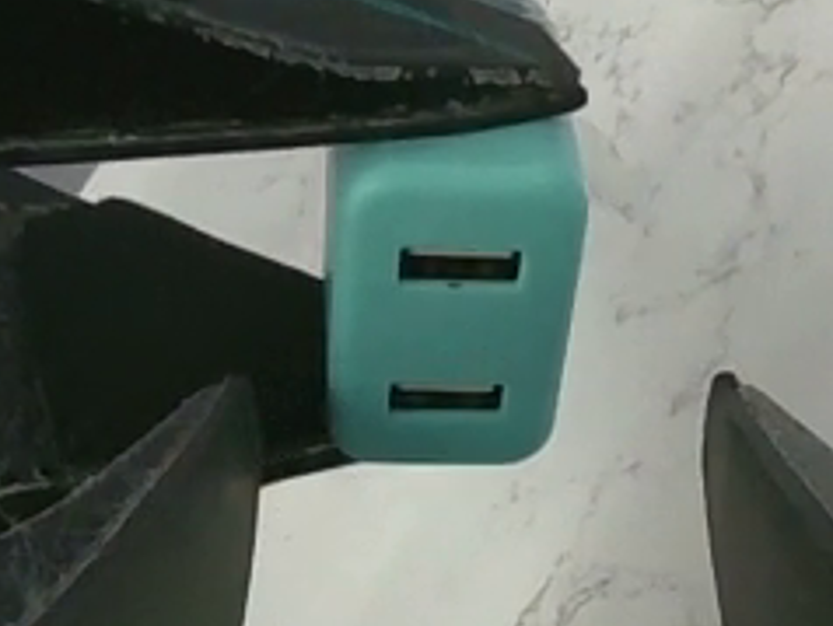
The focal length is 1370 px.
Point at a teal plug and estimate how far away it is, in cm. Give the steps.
Position in the image: (456, 306)
Edge pixels: (327, 292), (575, 292)
Apparent span = 575 - 327 = 248 px
Real span ≈ 2.6 cm
Depth = focal length · real span / apparent span = 1370 · 2.6 / 248 = 14.4 cm
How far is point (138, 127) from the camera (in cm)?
12.6
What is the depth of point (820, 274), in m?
0.333
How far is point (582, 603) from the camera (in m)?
0.334
